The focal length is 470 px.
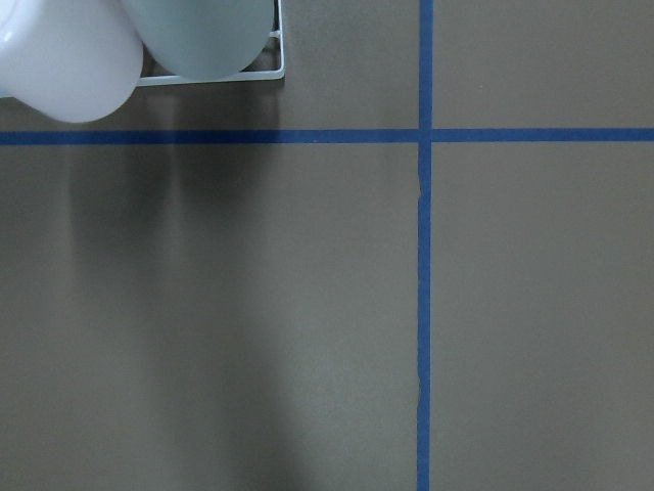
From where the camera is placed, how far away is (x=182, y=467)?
36.1cm

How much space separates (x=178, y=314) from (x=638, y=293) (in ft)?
1.155

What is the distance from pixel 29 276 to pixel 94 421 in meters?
0.119

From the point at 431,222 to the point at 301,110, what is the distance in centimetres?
12.7

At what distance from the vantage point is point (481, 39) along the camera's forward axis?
34.7 centimetres

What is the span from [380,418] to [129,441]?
7.56 inches

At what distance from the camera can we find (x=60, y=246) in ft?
1.137

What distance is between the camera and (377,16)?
0.344 m

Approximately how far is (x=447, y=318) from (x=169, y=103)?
260 millimetres

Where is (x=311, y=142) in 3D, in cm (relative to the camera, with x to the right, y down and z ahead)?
(-1.3, -7.5, 34.8)

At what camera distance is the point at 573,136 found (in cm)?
35.4

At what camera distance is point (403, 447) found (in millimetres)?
366

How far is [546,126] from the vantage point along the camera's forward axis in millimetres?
353

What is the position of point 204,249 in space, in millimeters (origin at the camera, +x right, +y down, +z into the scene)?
(-91, 4, 350)

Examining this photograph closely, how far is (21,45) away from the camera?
0.188 meters

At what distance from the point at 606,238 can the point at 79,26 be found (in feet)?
1.208

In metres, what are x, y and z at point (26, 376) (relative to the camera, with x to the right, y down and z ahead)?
(-0.226, 0.099, 0.352)

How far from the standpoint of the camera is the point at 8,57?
0.189 metres
